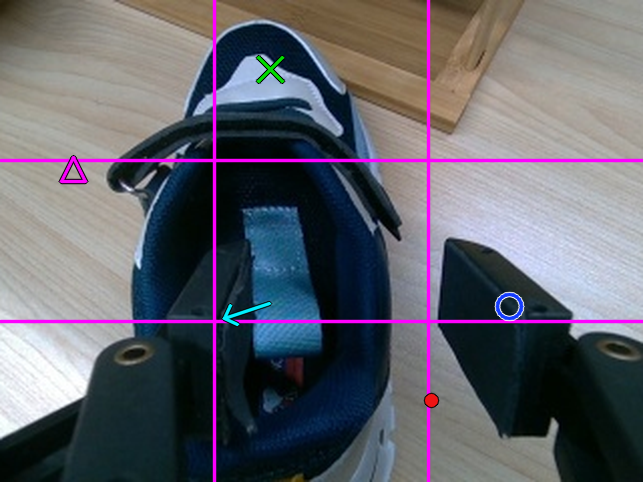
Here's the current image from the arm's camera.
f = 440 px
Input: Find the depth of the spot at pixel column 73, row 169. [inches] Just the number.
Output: 9.2
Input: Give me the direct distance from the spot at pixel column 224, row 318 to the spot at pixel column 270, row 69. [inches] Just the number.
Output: 5.7
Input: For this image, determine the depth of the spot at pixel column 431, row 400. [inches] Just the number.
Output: 7.1
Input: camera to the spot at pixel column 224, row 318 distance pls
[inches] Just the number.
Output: 2.8
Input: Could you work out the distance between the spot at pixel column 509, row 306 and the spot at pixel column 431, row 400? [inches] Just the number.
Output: 4.7
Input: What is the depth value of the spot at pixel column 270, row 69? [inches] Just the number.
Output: 7.4
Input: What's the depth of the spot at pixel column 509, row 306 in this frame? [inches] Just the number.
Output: 2.9
